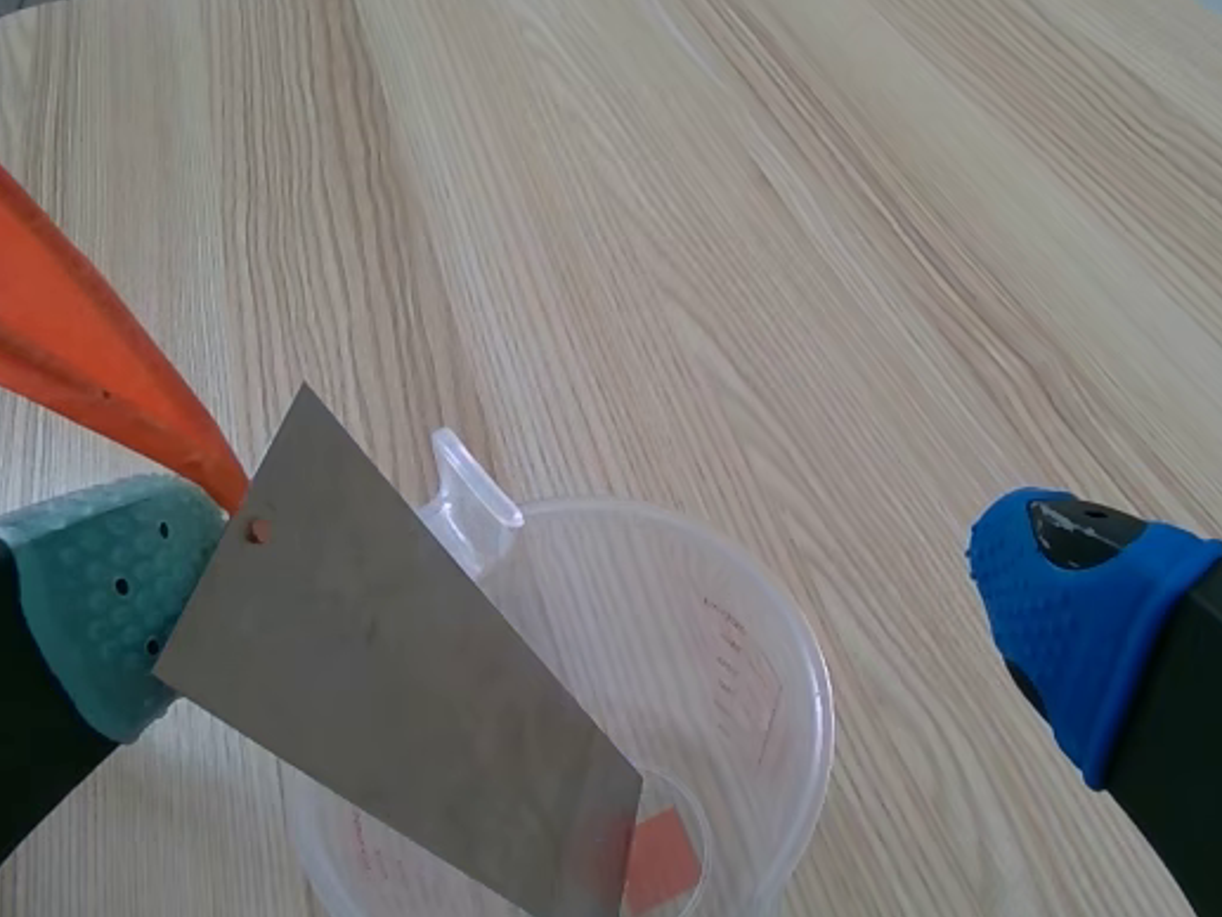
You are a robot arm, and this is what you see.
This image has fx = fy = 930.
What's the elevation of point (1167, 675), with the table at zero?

15.2 centimeters

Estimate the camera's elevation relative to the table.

23.5 centimeters

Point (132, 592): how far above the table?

15.6 centimeters

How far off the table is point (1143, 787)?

14.0 centimeters

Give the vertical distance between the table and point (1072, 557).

14.9 centimeters

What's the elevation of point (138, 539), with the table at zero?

15.9 centimeters

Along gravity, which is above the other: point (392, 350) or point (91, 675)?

point (91, 675)

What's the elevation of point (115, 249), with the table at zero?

0.0 centimeters

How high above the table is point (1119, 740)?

14.0 centimeters

